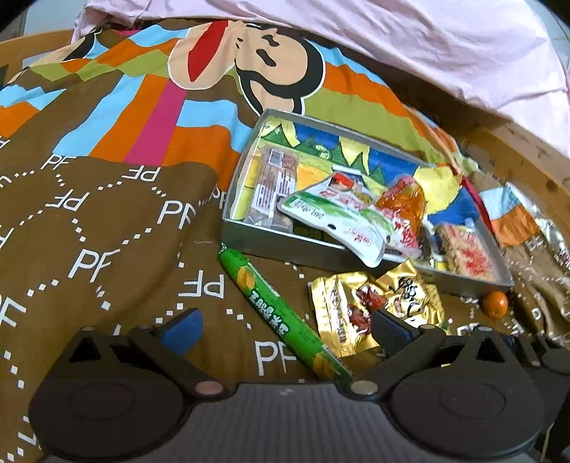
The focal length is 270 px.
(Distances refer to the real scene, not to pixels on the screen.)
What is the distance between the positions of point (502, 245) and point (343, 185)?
304mm

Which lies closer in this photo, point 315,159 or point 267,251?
point 267,251

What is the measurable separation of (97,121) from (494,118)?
0.843 meters

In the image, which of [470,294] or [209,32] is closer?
[470,294]

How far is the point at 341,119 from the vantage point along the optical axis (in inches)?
16.34

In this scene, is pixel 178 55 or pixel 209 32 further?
pixel 209 32

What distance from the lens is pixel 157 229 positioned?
166mm

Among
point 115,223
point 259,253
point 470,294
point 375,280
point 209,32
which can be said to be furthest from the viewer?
point 209,32

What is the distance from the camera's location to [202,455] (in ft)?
0.120

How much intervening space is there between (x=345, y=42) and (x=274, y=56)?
0.629ft

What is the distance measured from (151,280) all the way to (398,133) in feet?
1.584

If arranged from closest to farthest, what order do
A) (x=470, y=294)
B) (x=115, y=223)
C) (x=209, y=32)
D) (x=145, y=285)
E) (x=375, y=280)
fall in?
(x=145, y=285)
(x=115, y=223)
(x=375, y=280)
(x=470, y=294)
(x=209, y=32)

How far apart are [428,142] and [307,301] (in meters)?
0.488

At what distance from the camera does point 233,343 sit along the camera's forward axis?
146 millimetres

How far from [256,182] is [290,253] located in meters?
0.074

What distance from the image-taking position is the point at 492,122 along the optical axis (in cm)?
48.7

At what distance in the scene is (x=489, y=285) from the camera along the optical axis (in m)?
0.236

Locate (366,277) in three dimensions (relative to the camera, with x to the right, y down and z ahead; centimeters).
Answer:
(6.0, 2.2, 19.4)

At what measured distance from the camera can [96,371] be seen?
0.178 feet

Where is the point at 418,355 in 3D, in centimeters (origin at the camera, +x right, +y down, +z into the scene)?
(4.2, 3.5, 7.2)

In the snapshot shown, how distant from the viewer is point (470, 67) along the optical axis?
0.415 m

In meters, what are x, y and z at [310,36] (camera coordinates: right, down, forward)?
(0.051, -0.476, 0.451)

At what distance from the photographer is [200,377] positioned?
0.208 feet
